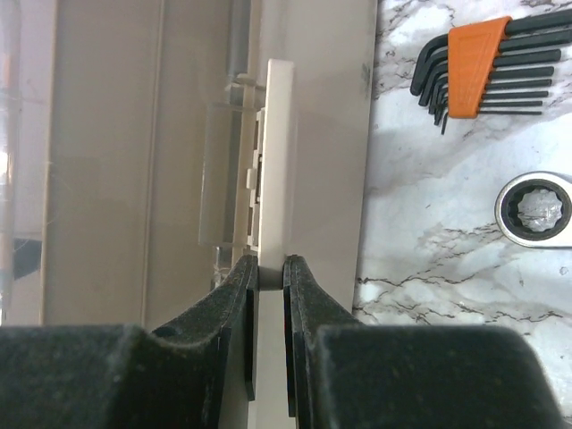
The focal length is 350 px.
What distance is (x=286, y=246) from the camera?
131 mm

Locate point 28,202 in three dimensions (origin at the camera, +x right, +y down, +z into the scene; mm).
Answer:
(-114, -6, 152)

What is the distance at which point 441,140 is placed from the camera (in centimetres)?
20.9

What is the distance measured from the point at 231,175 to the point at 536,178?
144 mm

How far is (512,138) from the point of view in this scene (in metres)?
0.178

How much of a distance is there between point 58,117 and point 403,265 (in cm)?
20.6

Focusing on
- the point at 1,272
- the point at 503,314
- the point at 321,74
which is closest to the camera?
the point at 1,272

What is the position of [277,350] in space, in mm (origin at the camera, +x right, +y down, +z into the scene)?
(-6, 78, 203)

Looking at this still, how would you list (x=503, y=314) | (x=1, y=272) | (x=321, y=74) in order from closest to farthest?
1. (x=1, y=272)
2. (x=503, y=314)
3. (x=321, y=74)

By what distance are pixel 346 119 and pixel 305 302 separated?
162 mm

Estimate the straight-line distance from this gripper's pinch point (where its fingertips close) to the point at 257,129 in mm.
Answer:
68

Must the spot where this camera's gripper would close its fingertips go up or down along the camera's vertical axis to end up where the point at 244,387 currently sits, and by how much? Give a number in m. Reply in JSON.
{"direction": "down", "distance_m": 0.025}

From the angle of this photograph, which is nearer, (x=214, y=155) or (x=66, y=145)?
(x=66, y=145)

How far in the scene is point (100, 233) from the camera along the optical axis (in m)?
0.167

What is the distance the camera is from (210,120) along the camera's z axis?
0.179 meters

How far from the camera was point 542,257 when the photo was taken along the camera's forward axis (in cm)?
16.6

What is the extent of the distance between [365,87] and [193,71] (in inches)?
4.58

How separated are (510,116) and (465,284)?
9.3 cm

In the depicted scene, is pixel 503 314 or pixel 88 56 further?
pixel 503 314

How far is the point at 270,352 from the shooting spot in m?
0.200

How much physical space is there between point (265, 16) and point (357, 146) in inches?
3.88

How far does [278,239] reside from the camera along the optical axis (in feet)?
0.426

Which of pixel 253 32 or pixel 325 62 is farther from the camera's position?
pixel 325 62

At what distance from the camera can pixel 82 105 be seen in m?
0.156

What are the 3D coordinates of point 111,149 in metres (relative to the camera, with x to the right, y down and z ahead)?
(-0.084, -0.032, 0.165)

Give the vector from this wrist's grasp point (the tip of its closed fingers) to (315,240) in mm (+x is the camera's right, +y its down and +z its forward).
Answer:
(23, -4, 70)

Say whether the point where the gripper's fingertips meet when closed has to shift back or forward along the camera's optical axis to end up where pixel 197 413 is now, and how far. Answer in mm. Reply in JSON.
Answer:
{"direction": "back", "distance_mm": 92}
